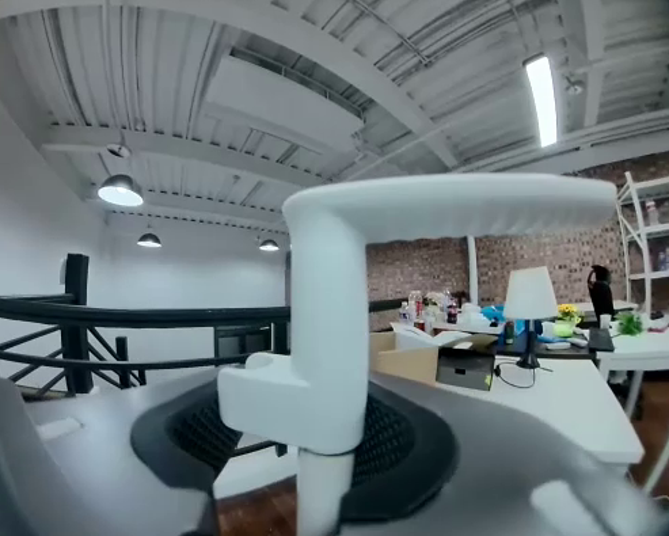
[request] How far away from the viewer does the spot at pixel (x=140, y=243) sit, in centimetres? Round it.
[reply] 306 cm
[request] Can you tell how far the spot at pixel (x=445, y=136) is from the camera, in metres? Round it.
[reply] 2.43 m
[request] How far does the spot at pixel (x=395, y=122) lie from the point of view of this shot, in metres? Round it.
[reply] 2.22 m
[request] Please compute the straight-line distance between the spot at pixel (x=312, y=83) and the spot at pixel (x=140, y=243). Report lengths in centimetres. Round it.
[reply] 430 cm
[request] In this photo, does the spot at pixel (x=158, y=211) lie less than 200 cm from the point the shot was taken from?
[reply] no
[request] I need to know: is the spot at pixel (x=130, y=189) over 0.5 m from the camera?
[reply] yes
